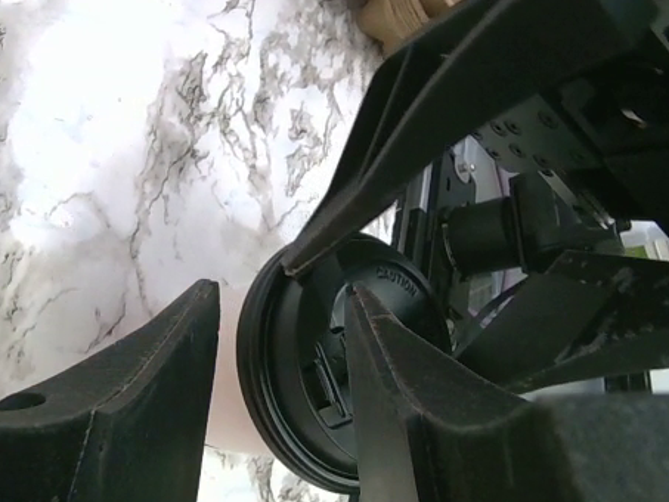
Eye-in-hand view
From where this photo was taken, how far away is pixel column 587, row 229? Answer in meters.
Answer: 0.421 metres.
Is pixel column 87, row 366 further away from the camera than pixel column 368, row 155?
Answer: No.
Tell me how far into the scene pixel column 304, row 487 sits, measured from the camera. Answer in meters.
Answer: 0.332 metres.
